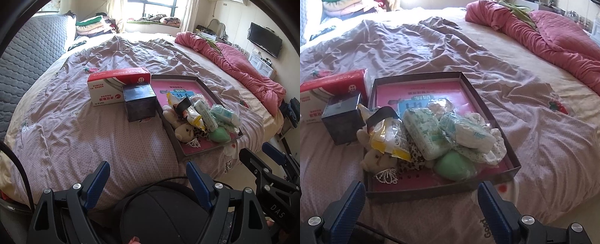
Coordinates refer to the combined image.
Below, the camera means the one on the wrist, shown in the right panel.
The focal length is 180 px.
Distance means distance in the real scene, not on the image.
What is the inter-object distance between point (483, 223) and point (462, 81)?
0.333m

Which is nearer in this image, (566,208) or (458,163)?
(458,163)

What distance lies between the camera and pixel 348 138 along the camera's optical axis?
0.309 meters

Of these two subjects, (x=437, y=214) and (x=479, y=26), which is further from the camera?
(x=479, y=26)

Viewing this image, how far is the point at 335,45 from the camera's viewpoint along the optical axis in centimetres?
64.8

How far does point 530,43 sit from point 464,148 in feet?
2.675

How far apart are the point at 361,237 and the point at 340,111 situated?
212mm

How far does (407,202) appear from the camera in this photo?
0.236m

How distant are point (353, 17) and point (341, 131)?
5.935ft

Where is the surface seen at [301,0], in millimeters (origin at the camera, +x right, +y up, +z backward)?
(-1157, 1069, -877)

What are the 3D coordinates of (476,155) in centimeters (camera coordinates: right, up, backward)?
(3.4, -4.2, -23.1)

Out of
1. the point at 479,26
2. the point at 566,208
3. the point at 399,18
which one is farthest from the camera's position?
the point at 399,18

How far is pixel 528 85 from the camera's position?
453 millimetres

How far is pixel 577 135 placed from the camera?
0.336 metres

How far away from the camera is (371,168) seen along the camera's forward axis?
0.219 meters

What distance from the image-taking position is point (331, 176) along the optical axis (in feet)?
0.806

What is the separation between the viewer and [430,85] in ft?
1.483
